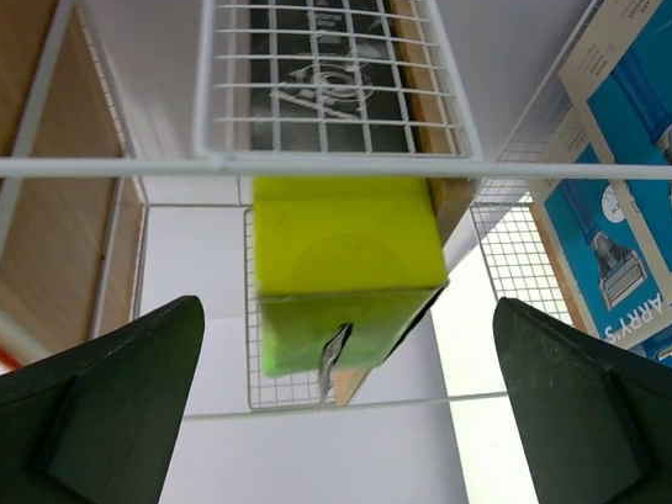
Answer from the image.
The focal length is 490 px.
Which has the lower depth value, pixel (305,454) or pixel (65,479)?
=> pixel (65,479)
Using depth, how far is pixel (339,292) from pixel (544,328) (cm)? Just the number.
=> 5.2
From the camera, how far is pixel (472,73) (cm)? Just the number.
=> 35.8
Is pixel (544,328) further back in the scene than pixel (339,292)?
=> no
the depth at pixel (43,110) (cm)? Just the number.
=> 22.6
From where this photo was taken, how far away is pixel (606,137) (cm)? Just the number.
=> 30.5
